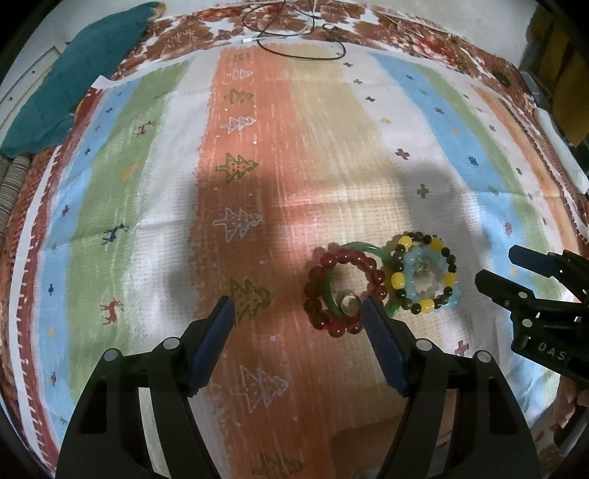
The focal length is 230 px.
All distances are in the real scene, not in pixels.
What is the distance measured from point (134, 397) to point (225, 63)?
0.449 meters

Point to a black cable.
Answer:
(297,58)

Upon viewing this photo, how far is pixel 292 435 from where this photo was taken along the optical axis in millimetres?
128

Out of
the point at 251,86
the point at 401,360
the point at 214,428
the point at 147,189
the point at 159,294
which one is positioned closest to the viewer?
the point at 401,360

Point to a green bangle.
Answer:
(363, 245)

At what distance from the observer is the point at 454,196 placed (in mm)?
218

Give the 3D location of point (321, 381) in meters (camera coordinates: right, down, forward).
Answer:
(0.018, 0.105, 0.148)

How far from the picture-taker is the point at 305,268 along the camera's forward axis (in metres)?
0.180

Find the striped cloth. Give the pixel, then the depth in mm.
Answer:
[147,184], 199 mm

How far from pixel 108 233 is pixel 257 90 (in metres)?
0.264

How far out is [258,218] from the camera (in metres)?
0.192

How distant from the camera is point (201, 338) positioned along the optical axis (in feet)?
0.257

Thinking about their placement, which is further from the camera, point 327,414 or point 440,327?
point 440,327

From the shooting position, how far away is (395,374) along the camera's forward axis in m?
0.069

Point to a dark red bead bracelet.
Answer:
[320,272]

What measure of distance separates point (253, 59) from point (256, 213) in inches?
12.55

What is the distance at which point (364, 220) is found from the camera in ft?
0.656

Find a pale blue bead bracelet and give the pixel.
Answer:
(454, 292)

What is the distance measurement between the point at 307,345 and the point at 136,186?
0.235m

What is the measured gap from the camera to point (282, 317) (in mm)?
164

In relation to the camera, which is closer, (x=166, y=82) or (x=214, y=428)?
(x=214, y=428)

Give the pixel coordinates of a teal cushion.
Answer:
(74, 74)

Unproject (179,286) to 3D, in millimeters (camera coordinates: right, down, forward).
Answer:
(-97, 35, 165)
